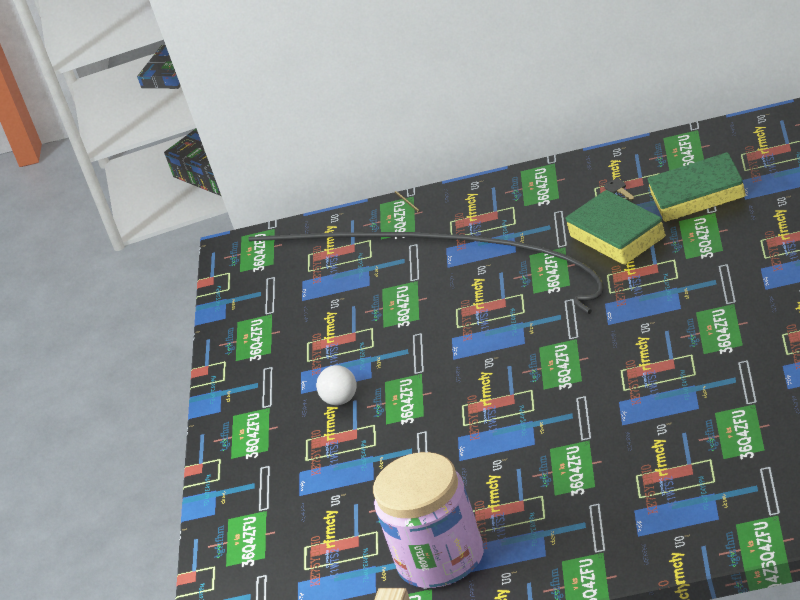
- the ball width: 0.04 m.
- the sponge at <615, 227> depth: 2.94 m.
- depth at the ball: 2.83 m.
